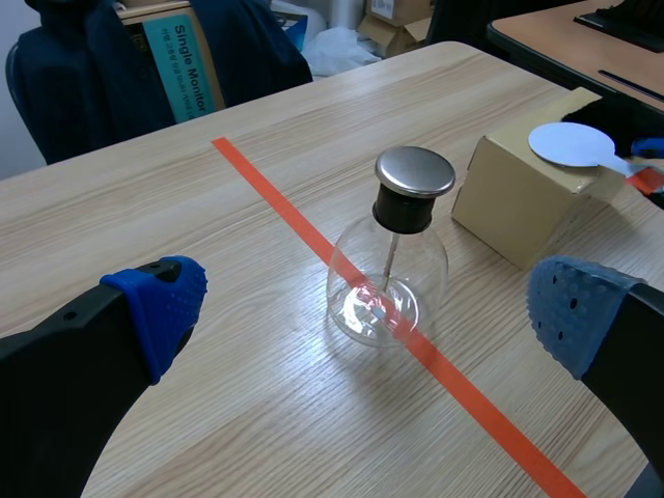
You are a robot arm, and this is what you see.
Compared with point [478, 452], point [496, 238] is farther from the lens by 12 centimetres.
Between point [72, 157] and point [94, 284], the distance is 29 centimetres.
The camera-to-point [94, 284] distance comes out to 37 centimetres.
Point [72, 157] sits 56 centimetres from the camera.
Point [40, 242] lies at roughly 40 centimetres from the camera.
